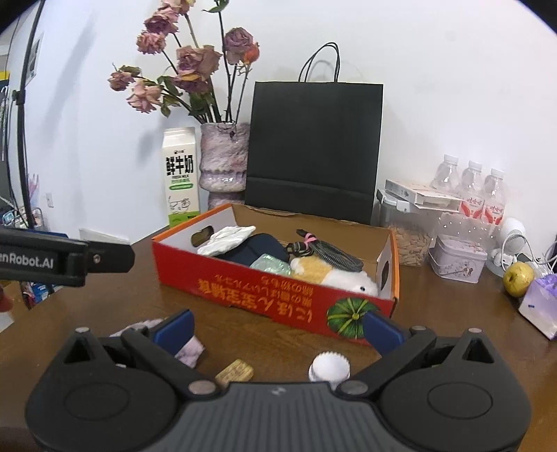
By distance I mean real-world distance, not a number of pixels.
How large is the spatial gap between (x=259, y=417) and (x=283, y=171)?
467 millimetres

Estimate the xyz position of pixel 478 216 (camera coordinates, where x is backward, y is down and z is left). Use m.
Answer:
(-0.421, -0.072, -0.416)

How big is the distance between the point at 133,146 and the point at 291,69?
0.551 meters

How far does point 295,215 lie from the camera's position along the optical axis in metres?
0.480

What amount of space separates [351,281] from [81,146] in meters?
1.131

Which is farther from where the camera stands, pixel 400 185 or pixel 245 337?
pixel 400 185

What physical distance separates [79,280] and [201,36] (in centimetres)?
71.4

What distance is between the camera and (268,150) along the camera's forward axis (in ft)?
1.536

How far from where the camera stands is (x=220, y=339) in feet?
0.896

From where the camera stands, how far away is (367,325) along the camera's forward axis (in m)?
0.124

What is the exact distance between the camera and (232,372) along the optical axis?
0.220m

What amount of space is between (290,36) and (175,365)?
64.7cm

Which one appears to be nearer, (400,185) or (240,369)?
(240,369)

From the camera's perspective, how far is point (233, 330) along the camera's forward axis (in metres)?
0.290

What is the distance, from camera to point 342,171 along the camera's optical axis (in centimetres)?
43.1

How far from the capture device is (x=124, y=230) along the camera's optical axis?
0.851 m

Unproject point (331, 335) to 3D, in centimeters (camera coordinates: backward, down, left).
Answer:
(-28.0, 9.6, -5.9)

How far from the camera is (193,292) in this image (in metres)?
0.341

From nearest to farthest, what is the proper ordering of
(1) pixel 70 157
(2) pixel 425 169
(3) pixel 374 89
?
(3) pixel 374 89, (2) pixel 425 169, (1) pixel 70 157

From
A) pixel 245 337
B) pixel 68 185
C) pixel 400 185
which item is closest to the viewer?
pixel 245 337

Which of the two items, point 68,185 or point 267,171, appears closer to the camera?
point 267,171

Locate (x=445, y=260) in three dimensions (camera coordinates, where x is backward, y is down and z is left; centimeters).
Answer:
(-40.5, 1.7, -30.2)

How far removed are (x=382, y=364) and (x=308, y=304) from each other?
0.686ft
